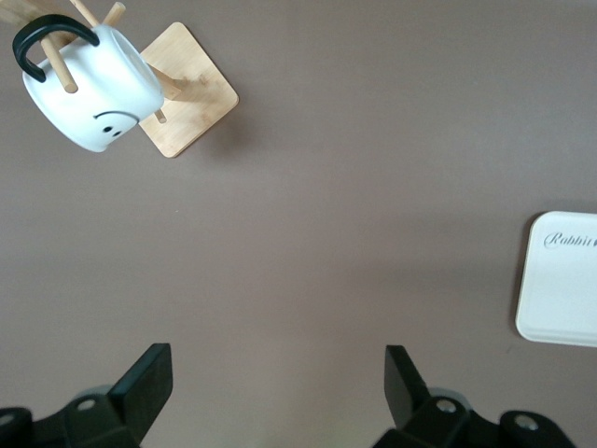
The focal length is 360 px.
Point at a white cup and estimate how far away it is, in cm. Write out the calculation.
Position in the image: (118, 93)
Endpoints: (38, 108), (127, 40)
Apparent size = √((127 − 38)² + (108 − 40)²) = 112 px
Physical size ≈ 10.0 cm
Distance = focal length × physical size ÷ apparent size = 360 × 10.0 ÷ 112 = 32.1 cm
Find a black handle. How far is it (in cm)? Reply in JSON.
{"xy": [35, 30], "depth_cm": 28.6}
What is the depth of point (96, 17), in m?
0.593
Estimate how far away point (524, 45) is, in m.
0.555
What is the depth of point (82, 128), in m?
0.334
